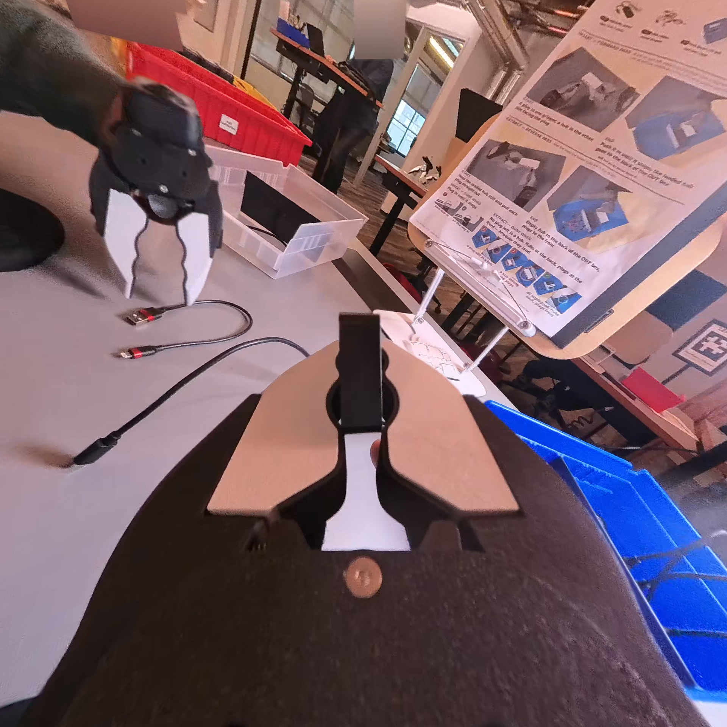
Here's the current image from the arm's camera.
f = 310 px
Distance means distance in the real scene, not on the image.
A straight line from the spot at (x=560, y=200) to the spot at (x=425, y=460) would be four hundred eighty-three millimetres long.
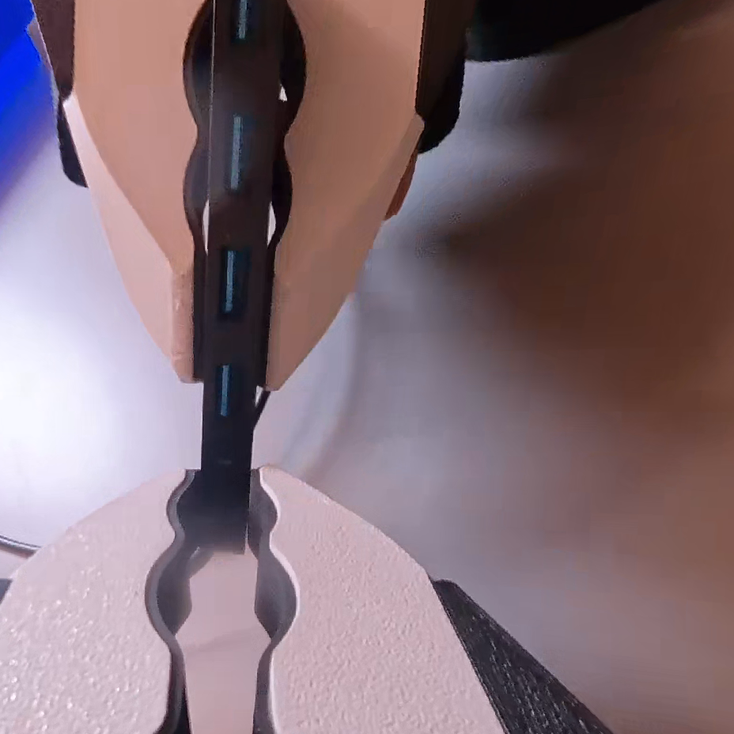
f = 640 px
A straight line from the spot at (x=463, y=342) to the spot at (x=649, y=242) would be sixty-two millimetres long.
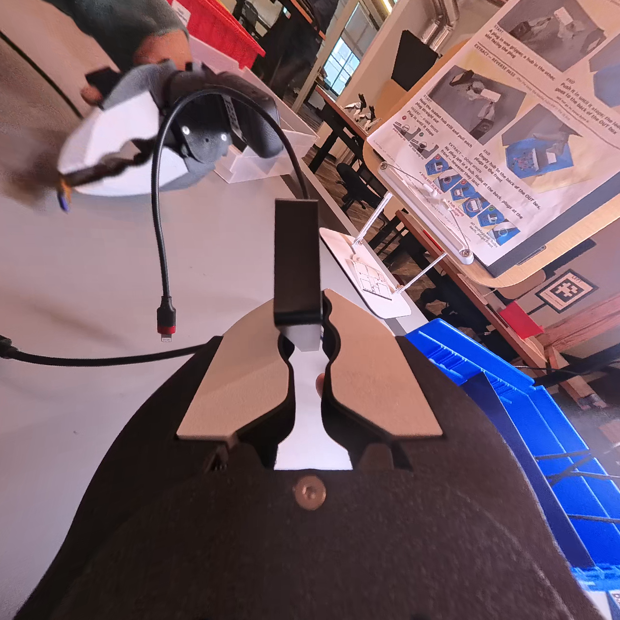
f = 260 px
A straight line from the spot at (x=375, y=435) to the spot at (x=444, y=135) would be four hundred eighty-nine millimetres long.
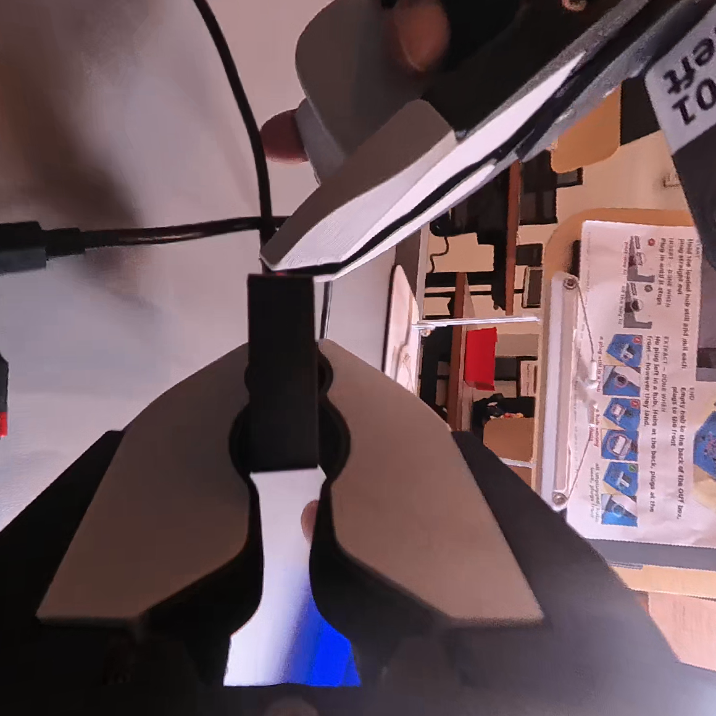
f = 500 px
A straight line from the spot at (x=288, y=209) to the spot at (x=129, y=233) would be one hundred fifty-two millimetres long.
